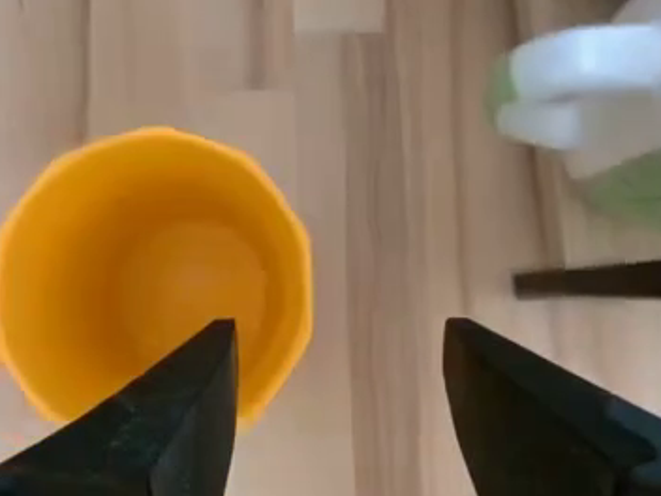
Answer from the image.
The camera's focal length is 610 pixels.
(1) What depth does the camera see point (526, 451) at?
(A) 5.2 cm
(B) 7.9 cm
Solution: B
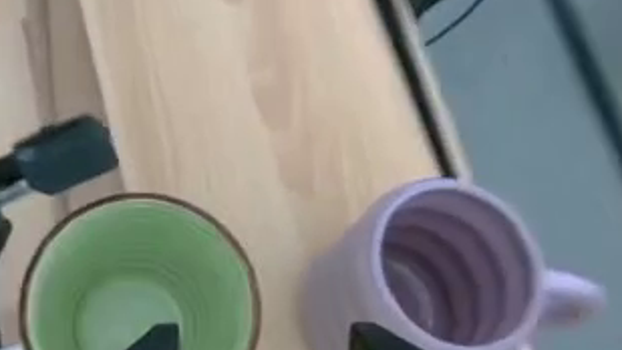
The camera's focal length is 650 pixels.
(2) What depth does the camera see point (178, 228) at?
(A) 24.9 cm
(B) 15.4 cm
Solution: A
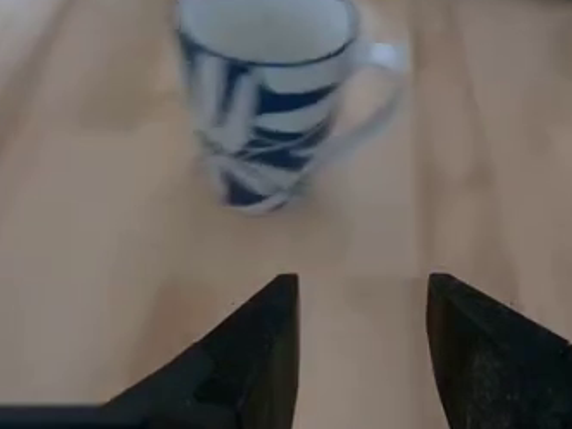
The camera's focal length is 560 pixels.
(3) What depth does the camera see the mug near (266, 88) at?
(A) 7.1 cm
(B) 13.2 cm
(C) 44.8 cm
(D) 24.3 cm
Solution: D
